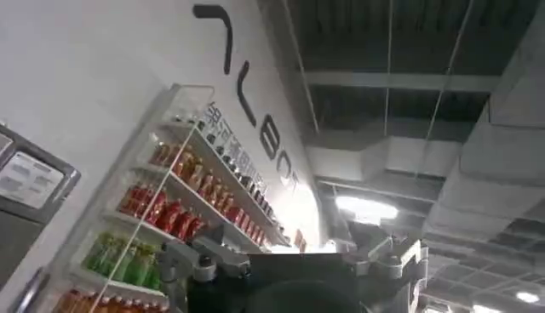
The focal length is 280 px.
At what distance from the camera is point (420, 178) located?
5.499 metres

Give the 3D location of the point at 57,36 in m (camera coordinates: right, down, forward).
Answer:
(-1.007, -0.576, 1.286)

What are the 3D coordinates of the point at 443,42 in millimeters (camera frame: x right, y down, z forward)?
(1991, -1427, 3323)

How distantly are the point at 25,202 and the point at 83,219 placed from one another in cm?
113.6

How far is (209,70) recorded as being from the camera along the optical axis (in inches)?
91.79

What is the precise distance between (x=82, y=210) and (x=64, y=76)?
703mm

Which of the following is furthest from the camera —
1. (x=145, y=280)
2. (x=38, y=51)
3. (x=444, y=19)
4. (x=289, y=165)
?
(x=289, y=165)

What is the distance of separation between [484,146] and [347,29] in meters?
2.281

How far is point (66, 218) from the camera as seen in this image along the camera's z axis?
145.9 centimetres

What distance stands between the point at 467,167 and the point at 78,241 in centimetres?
441.7

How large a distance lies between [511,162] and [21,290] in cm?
462.1

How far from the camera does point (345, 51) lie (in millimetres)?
3864

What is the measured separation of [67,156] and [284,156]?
3.102 meters

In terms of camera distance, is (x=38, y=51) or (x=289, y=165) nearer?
(x=38, y=51)

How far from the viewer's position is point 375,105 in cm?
466.2

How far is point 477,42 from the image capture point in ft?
10.326

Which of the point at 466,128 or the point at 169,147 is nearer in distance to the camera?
the point at 169,147

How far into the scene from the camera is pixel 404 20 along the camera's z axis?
3.378 meters

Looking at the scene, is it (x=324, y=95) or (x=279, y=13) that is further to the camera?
(x=324, y=95)

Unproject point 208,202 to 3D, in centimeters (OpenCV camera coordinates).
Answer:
(-49.3, 29.7, 205.4)

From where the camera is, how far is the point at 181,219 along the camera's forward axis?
6.349 feet

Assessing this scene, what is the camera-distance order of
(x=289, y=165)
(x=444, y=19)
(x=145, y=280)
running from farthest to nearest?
(x=289, y=165) → (x=444, y=19) → (x=145, y=280)

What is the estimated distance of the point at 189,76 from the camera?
2129mm
